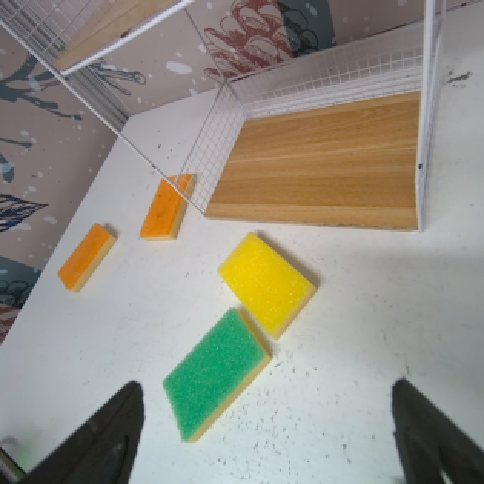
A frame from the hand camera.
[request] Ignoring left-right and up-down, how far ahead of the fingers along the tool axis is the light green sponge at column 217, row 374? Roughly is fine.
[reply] ~0.14 m.
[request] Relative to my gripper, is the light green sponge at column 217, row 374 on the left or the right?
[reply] Left.
